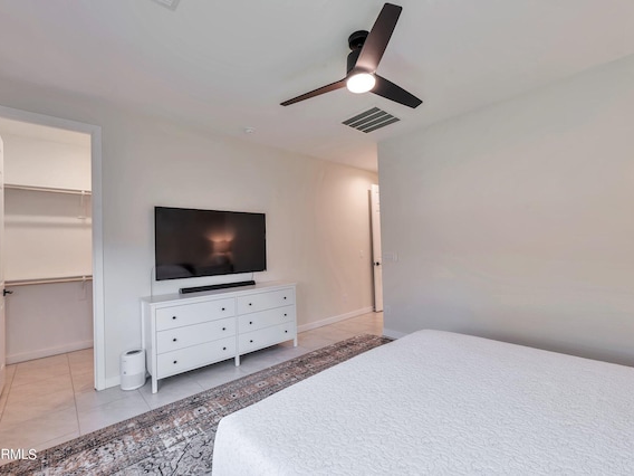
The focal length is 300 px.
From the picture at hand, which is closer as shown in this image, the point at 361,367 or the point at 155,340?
the point at 361,367

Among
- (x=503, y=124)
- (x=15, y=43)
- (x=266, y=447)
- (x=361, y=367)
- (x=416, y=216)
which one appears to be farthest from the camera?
(x=416, y=216)

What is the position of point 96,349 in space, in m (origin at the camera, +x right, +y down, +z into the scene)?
(-1.99, 1.00, 2.71)

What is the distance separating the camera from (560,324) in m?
2.69

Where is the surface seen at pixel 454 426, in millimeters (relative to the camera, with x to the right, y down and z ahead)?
(504, 688, 1117)

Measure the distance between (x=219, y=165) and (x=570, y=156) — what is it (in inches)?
138

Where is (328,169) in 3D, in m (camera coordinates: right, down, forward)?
(0.18, -1.10, 4.86)

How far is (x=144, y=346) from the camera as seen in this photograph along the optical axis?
9.59 feet

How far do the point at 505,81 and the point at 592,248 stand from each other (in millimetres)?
1592

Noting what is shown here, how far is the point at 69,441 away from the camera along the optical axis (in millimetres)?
1971

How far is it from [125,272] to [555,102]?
424 cm

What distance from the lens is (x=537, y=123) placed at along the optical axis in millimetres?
2813

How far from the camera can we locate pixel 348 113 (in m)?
3.17

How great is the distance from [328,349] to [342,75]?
2.88 m

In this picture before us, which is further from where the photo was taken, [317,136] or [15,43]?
[317,136]

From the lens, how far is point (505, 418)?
1166mm

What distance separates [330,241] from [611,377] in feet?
11.8

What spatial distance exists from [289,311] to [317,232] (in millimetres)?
1399

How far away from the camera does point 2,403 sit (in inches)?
96.9

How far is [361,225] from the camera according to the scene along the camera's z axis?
5.37m

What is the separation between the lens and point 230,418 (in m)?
1.19

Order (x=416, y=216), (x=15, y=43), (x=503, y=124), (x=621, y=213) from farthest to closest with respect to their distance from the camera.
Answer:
1. (x=416, y=216)
2. (x=503, y=124)
3. (x=621, y=213)
4. (x=15, y=43)

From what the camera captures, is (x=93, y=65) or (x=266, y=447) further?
(x=93, y=65)
